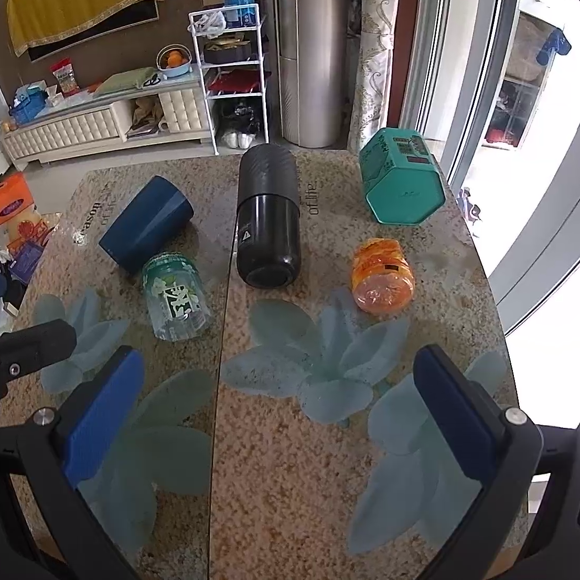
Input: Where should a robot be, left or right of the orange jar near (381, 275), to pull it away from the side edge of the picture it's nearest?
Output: Left
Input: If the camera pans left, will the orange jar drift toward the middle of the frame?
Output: No
